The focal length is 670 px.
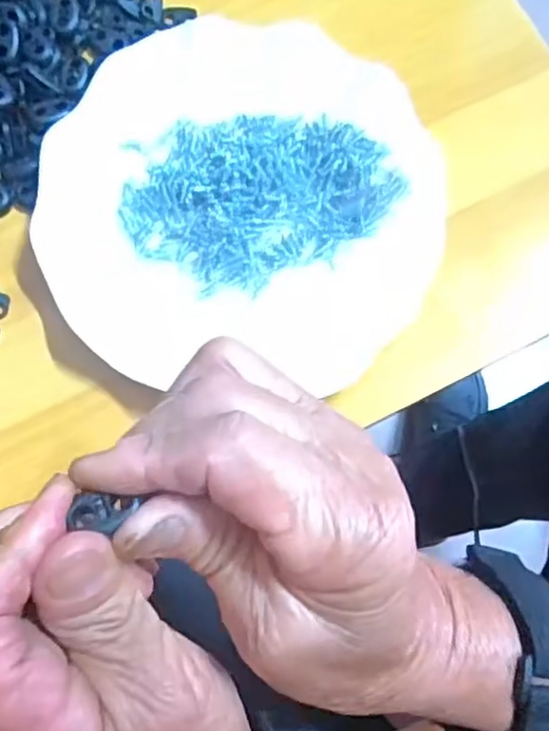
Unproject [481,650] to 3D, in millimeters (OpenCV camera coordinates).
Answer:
(63, 86, 198)

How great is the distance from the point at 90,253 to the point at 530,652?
0.248m

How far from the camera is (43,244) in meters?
0.315

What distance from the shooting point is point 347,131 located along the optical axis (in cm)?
33.2

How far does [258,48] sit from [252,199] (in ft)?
0.254

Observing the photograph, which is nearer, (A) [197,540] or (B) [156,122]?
(A) [197,540]

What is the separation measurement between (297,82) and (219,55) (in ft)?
0.133

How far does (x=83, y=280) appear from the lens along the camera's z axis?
31.6 centimetres

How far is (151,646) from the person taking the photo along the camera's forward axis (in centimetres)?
17.1

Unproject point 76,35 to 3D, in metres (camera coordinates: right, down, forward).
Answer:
(-0.100, -0.167, 0.356)

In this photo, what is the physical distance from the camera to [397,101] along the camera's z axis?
0.328 metres

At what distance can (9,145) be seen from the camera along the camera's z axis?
340 mm

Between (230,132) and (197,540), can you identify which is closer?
(197,540)

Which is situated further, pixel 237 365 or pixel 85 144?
pixel 85 144

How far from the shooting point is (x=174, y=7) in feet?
1.210

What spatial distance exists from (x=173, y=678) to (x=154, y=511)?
0.146 feet

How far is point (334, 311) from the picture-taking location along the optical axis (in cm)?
31.5

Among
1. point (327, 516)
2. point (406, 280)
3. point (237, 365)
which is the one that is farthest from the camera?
point (406, 280)

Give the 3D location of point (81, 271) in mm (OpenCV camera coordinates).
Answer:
(-89, -43, 317)

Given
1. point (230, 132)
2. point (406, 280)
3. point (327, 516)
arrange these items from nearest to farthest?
point (327, 516), point (406, 280), point (230, 132)

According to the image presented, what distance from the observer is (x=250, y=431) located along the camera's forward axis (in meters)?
0.160

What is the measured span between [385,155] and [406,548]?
0.223 metres

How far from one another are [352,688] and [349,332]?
0.168 metres
